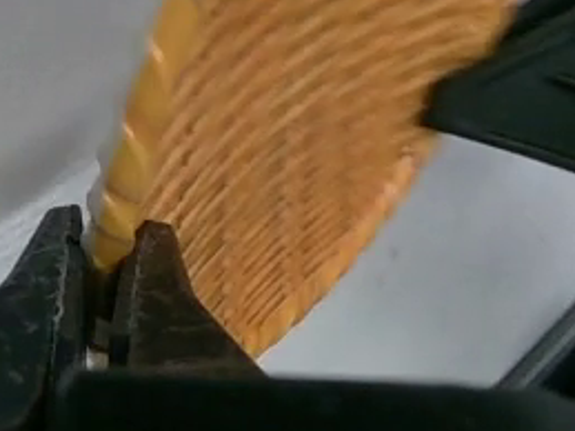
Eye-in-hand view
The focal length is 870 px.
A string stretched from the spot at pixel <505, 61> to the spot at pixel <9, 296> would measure 18 centimetres.
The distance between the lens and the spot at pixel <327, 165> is 21 centimetres.
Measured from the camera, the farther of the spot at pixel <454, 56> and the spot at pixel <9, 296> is the spot at pixel <454, 56>.
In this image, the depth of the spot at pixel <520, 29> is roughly 26 centimetres.
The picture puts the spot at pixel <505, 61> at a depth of 25 centimetres.
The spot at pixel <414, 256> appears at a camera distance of 44 centimetres.
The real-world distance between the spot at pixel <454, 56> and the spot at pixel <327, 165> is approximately 5 centimetres.
